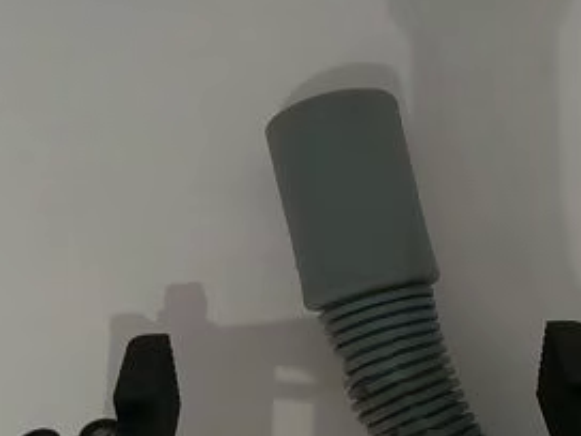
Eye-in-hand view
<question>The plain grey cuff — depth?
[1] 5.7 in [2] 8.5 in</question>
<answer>[1]</answer>
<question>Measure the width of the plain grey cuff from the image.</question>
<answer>1.0 in</answer>
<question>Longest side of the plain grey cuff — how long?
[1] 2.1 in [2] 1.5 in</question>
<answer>[2]</answer>
